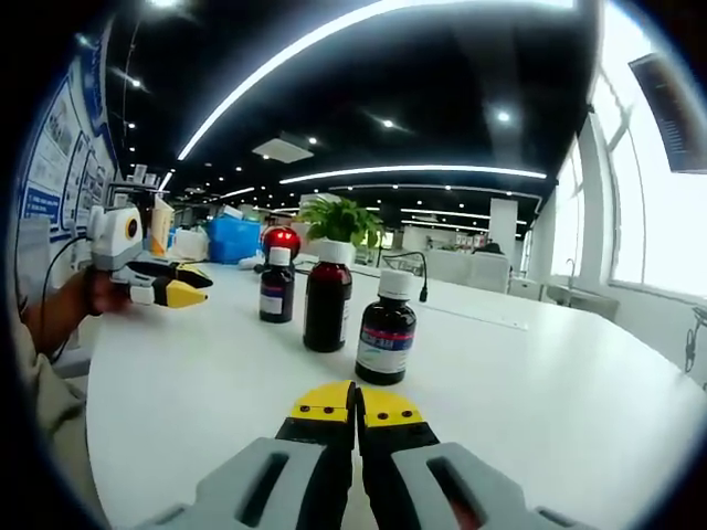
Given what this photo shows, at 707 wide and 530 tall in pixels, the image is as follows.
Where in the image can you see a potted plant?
(337,219)

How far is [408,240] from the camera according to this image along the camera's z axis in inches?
203.75

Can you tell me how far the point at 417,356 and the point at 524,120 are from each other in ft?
11.225

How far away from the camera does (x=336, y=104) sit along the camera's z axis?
8.658 ft

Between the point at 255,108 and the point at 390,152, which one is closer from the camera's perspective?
the point at 255,108

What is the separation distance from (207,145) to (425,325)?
5497 millimetres

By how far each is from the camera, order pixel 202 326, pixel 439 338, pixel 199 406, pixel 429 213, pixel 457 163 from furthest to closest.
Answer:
1. pixel 429 213
2. pixel 457 163
3. pixel 439 338
4. pixel 202 326
5. pixel 199 406

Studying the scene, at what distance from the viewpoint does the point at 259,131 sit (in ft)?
10.960

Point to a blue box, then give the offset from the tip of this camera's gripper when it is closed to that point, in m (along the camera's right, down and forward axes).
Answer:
[232,237], offset (-0.448, -0.167, 0.549)

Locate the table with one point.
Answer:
(552, 387)

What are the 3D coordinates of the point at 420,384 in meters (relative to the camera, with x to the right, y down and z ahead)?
(0.051, 0.103, 0.191)

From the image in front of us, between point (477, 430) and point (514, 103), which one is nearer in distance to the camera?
point (477, 430)

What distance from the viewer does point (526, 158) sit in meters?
2.832

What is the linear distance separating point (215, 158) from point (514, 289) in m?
6.292

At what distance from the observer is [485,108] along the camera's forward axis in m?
2.130

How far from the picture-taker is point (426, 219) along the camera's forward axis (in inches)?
198.23

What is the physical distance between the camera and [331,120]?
9.996 feet

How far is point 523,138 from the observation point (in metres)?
2.410

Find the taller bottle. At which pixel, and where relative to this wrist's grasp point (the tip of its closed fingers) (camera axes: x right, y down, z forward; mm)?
(328, 296), offset (-47, -31, 99)

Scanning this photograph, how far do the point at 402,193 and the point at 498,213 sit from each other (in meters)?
2.300

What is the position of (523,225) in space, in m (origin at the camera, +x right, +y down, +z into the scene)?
(4.062, -1.178, 4.923)
